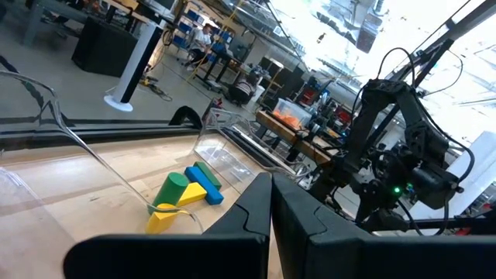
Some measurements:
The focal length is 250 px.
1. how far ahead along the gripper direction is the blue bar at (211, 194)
around 28.7 centimetres
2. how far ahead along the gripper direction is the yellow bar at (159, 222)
around 15.6 centimetres
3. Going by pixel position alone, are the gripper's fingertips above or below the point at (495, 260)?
above
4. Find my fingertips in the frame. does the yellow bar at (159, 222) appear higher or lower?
lower
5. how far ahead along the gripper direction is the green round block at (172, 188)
around 18.6 centimetres
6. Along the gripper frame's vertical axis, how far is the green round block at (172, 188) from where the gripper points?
down: 11.2 centimetres
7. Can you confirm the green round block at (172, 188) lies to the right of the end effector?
no
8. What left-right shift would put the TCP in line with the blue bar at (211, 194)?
left: 7.9 centimetres
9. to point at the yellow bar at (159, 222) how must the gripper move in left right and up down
left: 12.1 centimetres and down: 14.0 centimetres
